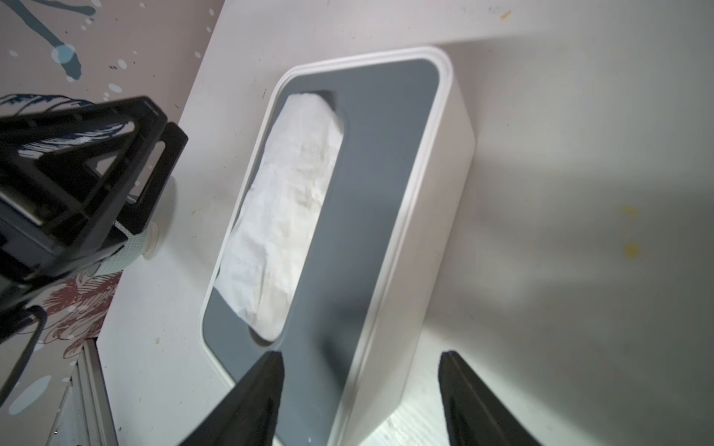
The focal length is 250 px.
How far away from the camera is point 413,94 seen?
0.102m

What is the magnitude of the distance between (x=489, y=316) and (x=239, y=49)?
0.420m

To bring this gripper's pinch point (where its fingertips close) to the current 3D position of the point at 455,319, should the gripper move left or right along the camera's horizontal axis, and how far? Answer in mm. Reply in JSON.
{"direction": "right", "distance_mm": 52}

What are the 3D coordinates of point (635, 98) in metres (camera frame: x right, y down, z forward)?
(0.125, -0.052, 0.112)

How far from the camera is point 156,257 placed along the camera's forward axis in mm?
367

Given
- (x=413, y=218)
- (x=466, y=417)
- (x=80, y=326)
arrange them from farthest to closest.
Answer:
1. (x=80, y=326)
2. (x=413, y=218)
3. (x=466, y=417)

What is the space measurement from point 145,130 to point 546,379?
22.0 centimetres

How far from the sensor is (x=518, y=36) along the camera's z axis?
14.6cm

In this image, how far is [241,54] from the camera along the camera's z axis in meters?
0.343

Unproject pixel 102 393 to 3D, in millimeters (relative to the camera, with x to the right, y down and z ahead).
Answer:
(-388, 244, 380)

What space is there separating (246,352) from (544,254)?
153mm

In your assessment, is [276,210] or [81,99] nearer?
[276,210]

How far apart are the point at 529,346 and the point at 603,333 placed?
2.8 centimetres

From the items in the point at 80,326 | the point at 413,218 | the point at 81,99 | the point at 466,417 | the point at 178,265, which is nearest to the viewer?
the point at 466,417

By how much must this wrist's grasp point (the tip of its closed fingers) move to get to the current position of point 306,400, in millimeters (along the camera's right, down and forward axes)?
(-21, 16, 5)

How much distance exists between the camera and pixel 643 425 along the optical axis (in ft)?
0.306

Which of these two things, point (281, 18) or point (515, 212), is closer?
point (515, 212)

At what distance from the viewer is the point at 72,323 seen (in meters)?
0.449

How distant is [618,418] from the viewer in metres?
0.097

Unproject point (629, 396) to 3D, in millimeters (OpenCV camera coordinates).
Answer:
(105, 63, 96)

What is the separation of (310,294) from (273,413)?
4.0 centimetres

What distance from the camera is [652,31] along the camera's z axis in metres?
0.114

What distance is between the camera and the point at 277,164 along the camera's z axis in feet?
0.436

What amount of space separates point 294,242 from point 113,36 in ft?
1.708

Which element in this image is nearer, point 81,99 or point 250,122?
point 250,122

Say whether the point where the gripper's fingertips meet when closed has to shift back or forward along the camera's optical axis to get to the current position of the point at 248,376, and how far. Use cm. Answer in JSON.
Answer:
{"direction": "back", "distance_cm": 1.7}

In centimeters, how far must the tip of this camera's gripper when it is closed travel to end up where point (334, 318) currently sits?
1.8
